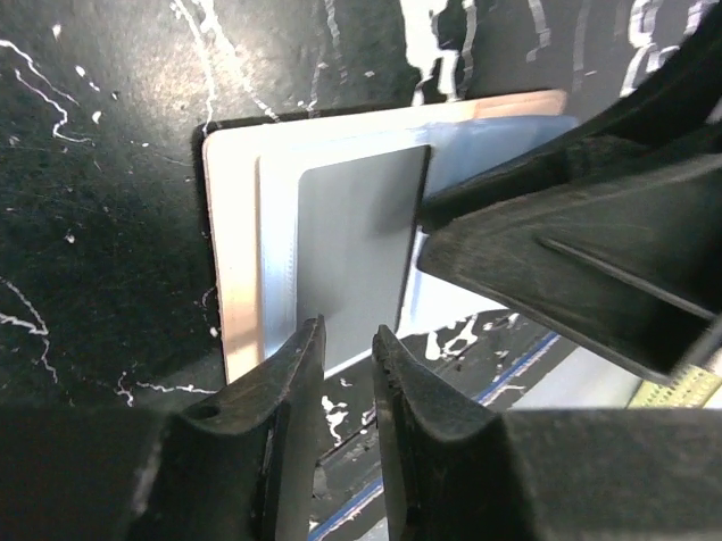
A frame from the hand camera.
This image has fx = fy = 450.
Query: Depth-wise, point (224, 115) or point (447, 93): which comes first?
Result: Point (224, 115)
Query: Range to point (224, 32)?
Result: 102 millimetres
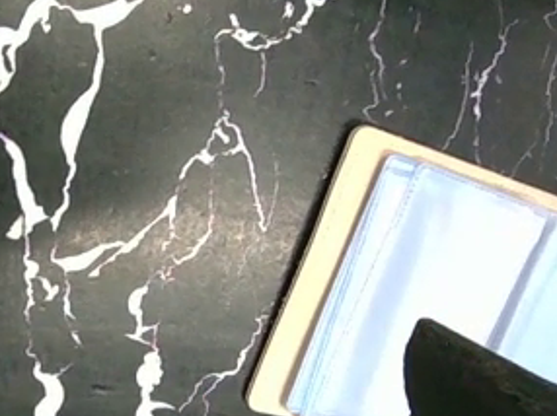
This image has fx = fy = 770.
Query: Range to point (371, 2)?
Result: 246 millimetres
